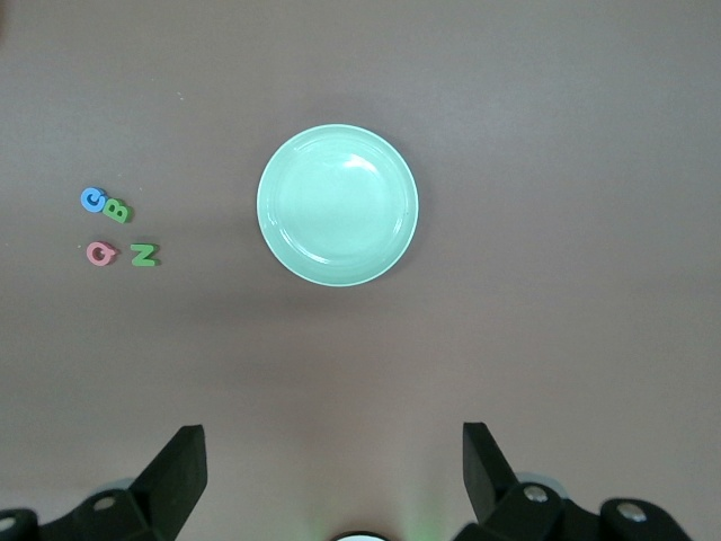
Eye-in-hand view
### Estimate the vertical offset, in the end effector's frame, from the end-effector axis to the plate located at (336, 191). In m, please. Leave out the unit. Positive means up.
+0.116

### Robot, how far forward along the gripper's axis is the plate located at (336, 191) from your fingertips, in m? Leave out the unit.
0.404

